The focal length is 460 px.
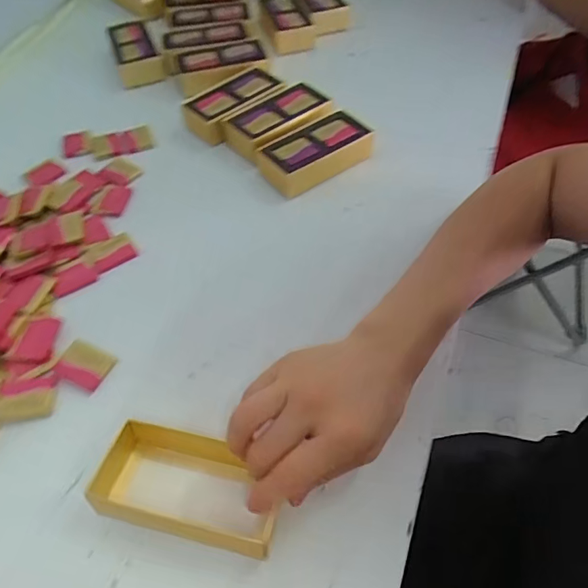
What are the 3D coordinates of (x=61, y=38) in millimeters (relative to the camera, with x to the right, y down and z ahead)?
(-297, -326, 587)

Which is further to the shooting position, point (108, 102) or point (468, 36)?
point (468, 36)

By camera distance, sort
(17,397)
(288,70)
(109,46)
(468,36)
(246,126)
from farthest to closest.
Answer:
1. (468,36)
2. (288,70)
3. (109,46)
4. (246,126)
5. (17,397)

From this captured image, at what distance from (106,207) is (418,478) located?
1.243 feet

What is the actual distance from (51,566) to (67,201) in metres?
0.333

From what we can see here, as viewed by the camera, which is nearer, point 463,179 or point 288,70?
point 288,70

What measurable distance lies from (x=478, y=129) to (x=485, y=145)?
7.0 centimetres

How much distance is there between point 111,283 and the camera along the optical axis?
421 mm

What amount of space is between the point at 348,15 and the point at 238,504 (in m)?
0.628

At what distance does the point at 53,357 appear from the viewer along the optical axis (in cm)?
37.0

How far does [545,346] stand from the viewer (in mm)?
1149

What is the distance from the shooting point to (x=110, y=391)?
36.0 cm

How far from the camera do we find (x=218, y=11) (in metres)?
0.618

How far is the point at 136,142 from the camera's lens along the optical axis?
51.8cm

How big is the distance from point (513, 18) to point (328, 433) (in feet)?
2.892

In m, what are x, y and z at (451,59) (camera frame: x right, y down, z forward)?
(0.272, -0.405, 0.792)

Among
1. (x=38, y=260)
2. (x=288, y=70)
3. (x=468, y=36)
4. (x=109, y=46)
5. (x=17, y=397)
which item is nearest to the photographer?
(x=17, y=397)

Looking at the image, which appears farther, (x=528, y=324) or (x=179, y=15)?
(x=528, y=324)

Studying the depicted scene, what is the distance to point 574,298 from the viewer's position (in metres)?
1.097

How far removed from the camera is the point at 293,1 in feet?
2.090

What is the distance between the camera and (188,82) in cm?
54.7

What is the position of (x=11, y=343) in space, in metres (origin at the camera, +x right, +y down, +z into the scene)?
(-0.227, 0.040, 0.370)

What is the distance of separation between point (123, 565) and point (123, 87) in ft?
1.841
